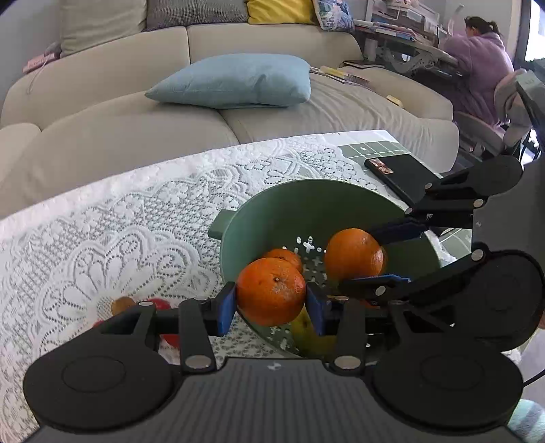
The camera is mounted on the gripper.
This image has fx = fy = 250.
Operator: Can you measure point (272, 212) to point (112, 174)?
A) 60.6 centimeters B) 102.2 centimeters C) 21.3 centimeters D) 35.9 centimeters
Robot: D)
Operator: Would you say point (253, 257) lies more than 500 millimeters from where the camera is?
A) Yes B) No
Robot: B)
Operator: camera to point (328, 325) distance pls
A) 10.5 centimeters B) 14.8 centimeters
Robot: A)
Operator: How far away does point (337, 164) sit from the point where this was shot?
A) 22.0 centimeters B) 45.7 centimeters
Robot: B)
